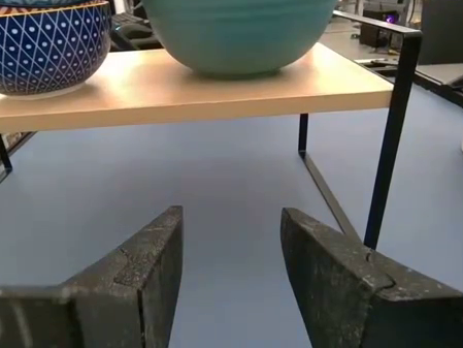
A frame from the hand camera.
To bring the tool in line with the blue patterned bowl seen at <25, 54>, nudge it left.
Seen from the gripper's frame, the fingertips reach the teal bowl seen at <237, 24> by moving 1.5 centimeters to the right, 6.4 centimeters up and 14.3 centimeters forward.
The distance from the camera to the blue patterned bowl seen at <25, 54> is 22.3 centimeters.
